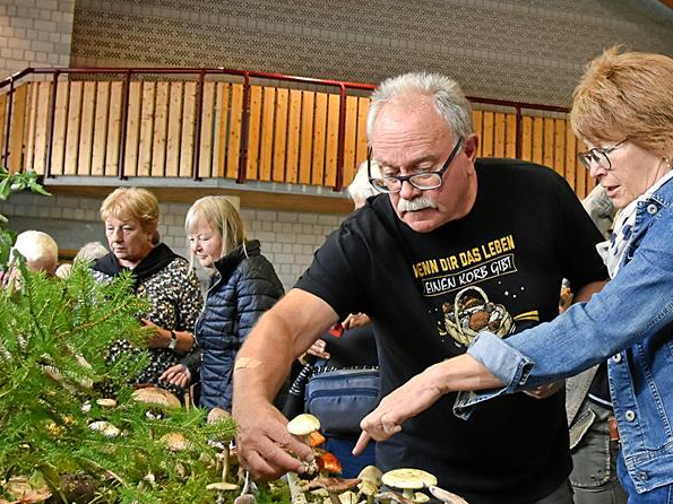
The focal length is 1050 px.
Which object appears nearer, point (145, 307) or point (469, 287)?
point (145, 307)

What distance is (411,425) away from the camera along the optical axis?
7.61ft

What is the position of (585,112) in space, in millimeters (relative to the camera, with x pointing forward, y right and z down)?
(1822, 441, -248)

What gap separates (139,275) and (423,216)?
2.64 meters

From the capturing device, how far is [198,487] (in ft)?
6.20

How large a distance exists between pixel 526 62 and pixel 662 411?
14608mm

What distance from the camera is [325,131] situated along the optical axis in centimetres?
1228

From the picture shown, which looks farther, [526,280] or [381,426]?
[526,280]

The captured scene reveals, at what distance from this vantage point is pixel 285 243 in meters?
14.1

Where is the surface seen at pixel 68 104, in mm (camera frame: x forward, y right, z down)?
(11849, -2972, -1646)

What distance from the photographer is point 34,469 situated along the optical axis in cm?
170

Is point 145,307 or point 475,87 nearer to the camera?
point 145,307

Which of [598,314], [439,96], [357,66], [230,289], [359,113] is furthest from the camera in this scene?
[357,66]

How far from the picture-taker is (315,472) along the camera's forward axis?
1956mm

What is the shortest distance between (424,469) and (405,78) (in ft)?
2.83

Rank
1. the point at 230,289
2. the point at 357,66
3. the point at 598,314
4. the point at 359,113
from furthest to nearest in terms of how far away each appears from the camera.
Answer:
the point at 357,66
the point at 359,113
the point at 230,289
the point at 598,314

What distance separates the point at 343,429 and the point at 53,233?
1021cm

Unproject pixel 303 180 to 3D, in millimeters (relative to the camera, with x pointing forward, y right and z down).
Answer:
(12115, -373, -831)

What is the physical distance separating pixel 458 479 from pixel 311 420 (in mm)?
514

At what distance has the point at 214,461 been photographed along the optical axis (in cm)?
211

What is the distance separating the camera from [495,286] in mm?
2260

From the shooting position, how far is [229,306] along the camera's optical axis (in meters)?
4.40

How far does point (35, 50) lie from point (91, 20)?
1147 mm
